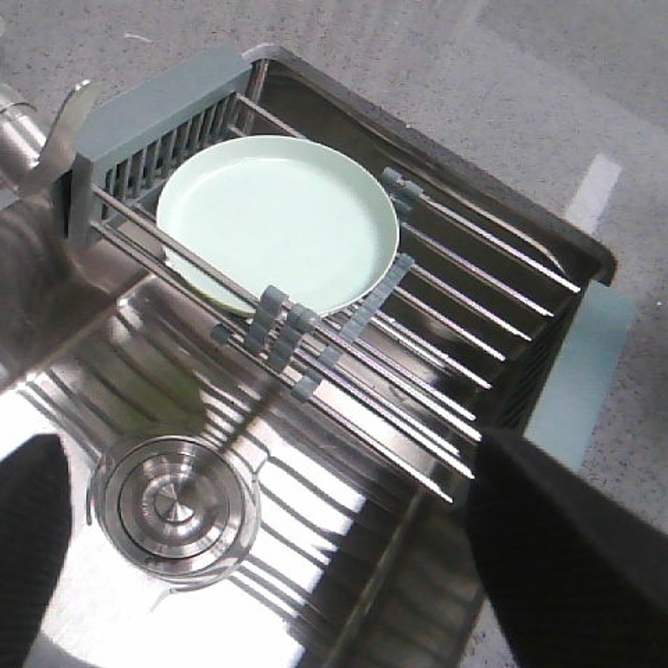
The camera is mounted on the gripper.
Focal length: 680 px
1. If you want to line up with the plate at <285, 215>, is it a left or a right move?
The plate at <285, 215>? right.
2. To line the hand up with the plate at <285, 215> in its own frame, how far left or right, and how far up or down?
Go 19 millimetres right and 65 millimetres down.
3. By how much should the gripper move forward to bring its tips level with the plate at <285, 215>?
439 millimetres forward.
